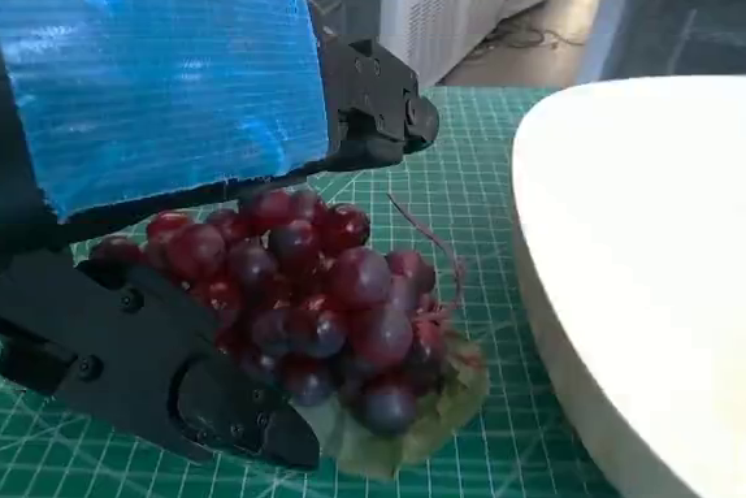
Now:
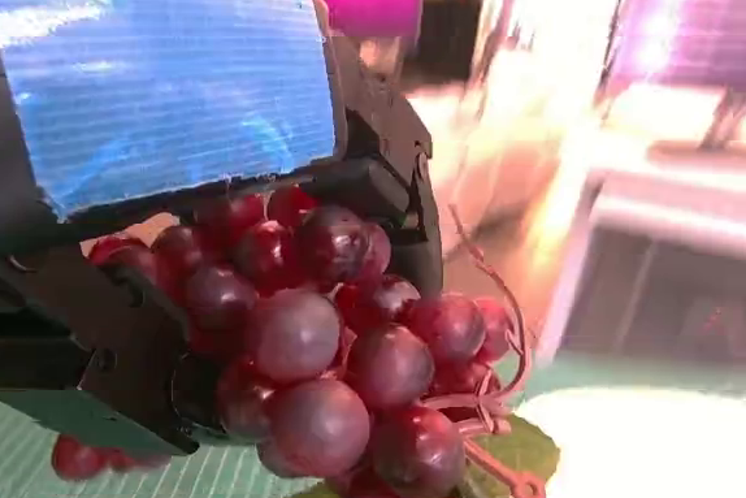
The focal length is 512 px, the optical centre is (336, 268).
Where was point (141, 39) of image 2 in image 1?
moved
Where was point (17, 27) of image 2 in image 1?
moved
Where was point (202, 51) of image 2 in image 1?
moved
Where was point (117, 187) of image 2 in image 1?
on the gripper
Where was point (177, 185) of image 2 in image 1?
on the gripper
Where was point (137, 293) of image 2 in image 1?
on the gripper
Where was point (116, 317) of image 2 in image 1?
on the gripper
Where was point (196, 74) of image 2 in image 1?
moved
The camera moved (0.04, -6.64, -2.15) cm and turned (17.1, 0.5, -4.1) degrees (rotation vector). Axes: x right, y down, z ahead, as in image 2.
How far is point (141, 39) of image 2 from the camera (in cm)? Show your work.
Match in image 1: it moved, so can't triangulate
Depth by eye ≈ 5.5 cm
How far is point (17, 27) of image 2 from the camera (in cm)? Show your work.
Match in image 1: it moved, so can't triangulate
Depth by eye ≈ 4.8 cm
